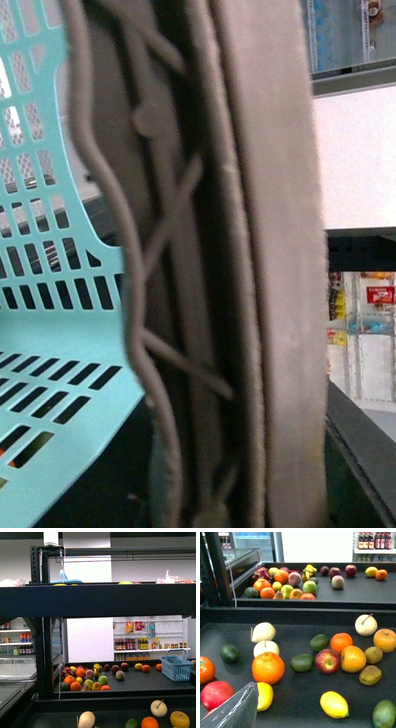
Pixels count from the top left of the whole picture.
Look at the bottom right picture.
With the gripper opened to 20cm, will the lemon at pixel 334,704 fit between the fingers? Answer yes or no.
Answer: yes
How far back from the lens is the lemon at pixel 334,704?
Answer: About 60.2cm.
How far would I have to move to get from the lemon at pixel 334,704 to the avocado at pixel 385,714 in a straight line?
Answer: About 13.0cm.
